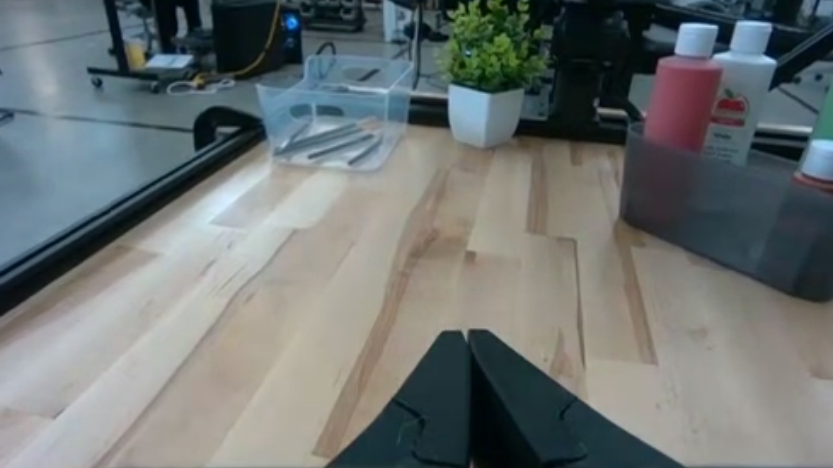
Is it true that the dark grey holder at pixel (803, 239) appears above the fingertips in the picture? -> Yes.
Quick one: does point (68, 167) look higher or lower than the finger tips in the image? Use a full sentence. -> In the image, point (68, 167) appears higher than the finger tips.
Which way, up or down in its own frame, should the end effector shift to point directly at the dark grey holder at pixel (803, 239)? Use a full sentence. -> In the gripper frame, the vertical direction toward the dark grey holder at pixel (803, 239) is down.
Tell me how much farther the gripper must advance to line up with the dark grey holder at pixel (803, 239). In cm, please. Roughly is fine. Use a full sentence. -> The along-axis distance from the fingertips to the dark grey holder at pixel (803, 239) works out to 27 cm.
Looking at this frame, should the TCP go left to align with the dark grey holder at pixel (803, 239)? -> no
